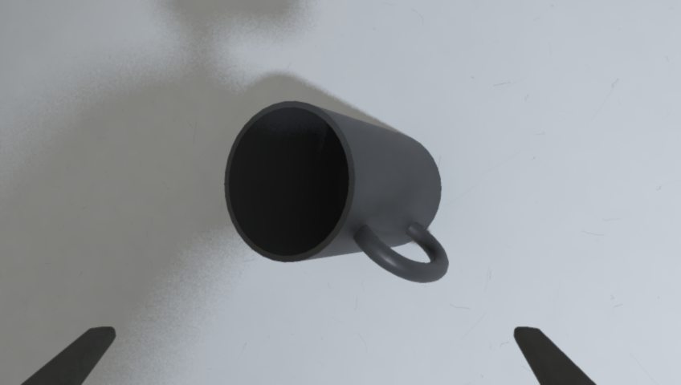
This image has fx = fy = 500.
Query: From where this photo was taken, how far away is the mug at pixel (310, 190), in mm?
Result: 319 millimeters.
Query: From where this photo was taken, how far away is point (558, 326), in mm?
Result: 278 millimeters.
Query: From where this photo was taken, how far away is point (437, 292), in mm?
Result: 314 millimeters.
